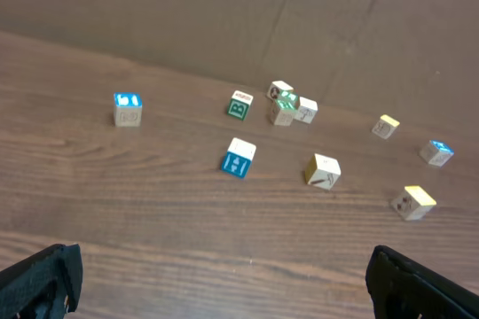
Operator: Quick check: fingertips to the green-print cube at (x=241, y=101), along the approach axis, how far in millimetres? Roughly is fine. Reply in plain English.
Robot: That'd be 360 millimetres.
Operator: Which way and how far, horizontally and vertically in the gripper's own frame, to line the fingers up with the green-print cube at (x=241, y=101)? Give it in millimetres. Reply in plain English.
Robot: It's 42 millimetres right and 40 millimetres down.
